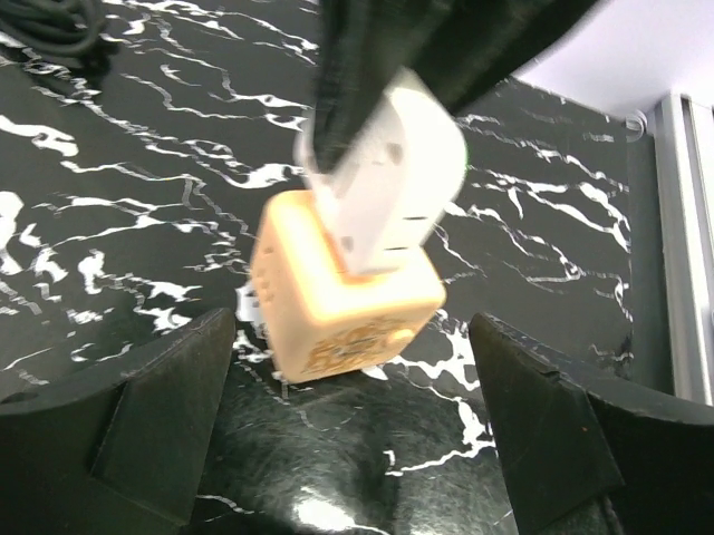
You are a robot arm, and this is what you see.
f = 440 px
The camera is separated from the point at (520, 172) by twelve inches.
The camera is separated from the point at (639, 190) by thirteen inches.
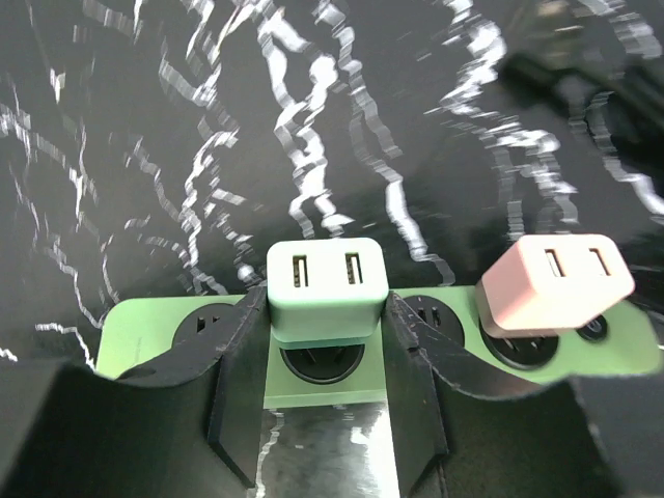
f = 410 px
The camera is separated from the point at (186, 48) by ten inches.
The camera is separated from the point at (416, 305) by seven inches.
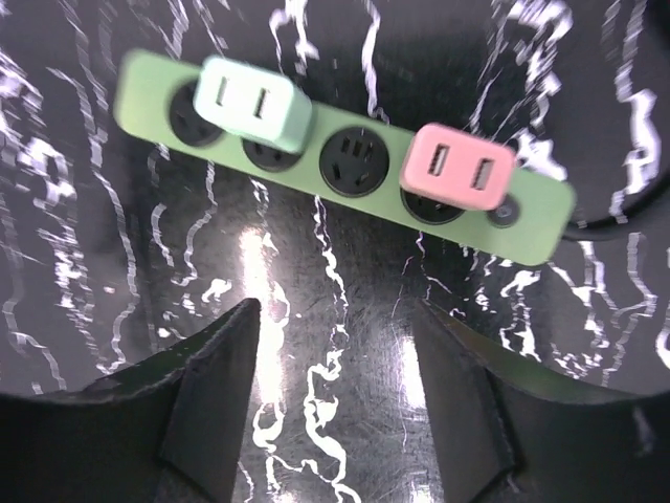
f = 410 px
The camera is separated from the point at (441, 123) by nine inches.
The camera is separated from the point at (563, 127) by nine inches.
